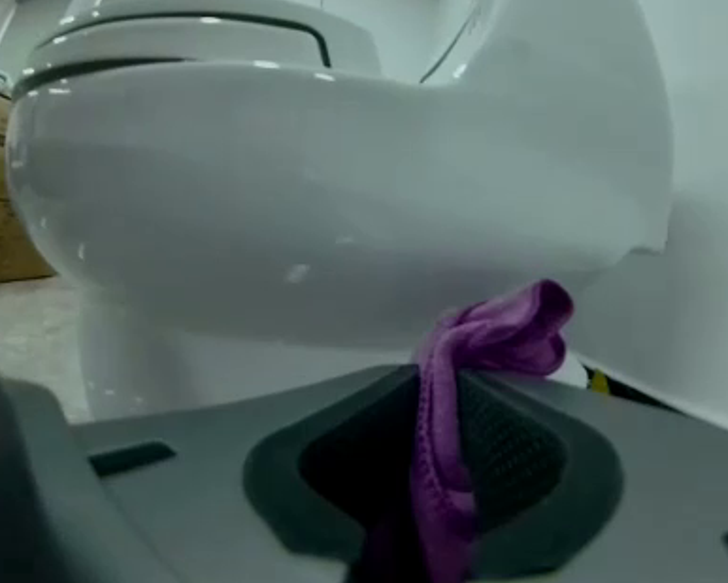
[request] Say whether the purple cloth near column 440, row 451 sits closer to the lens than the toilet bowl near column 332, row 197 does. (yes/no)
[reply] yes
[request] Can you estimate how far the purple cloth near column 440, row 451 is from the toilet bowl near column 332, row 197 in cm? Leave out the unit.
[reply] 11.5
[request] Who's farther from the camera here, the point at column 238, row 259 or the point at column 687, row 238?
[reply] point at column 687, row 238
